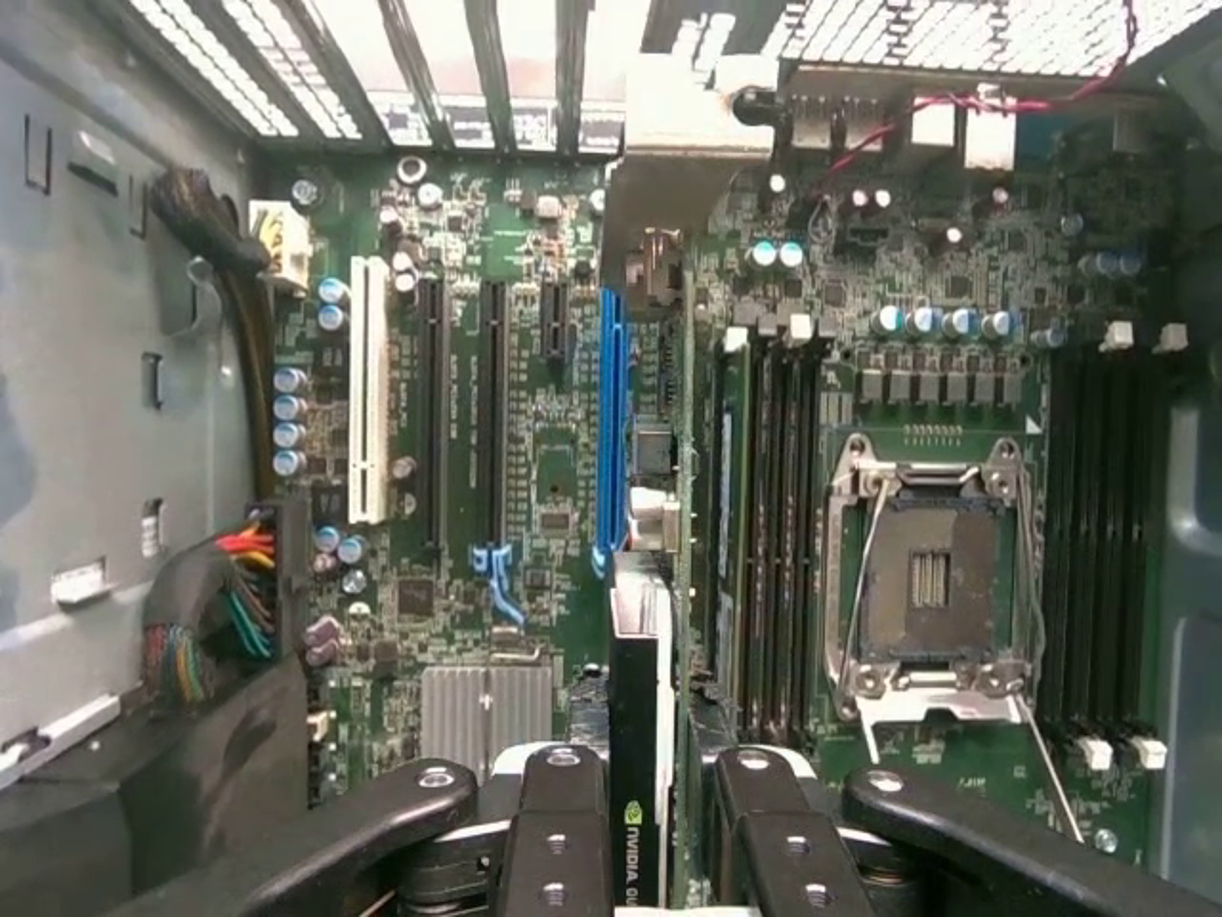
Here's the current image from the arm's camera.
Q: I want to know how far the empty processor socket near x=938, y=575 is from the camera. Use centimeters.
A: 27.1 cm
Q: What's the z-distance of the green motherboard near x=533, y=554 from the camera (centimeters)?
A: 26.2 cm
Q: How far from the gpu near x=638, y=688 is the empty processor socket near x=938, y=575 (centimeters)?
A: 18.6 cm
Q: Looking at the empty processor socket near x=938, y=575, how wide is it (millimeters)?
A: 49 mm
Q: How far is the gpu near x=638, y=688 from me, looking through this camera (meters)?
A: 0.125 m
